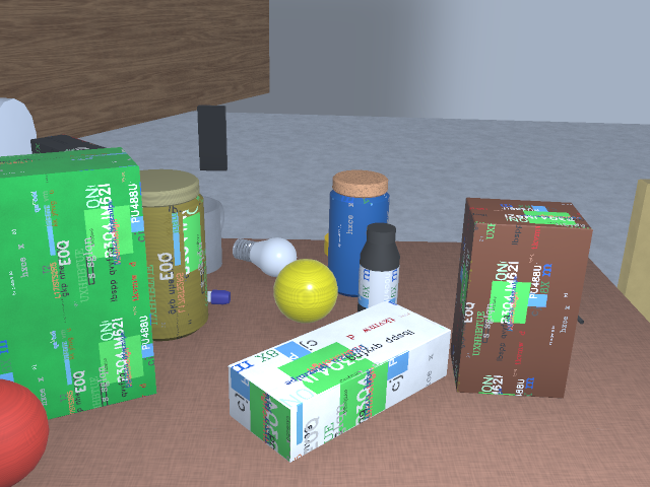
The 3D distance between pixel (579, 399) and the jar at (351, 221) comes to 0.292 m.
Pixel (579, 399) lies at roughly 0.609 m from the camera.
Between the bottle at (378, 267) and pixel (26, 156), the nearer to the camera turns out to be pixel (26, 156).
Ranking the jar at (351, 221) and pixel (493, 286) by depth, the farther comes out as the jar at (351, 221).
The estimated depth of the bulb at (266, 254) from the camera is 0.814 m.
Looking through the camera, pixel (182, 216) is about 0.649 m away.
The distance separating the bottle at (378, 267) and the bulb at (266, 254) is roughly 0.160 m.
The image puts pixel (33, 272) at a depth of 0.525 m.
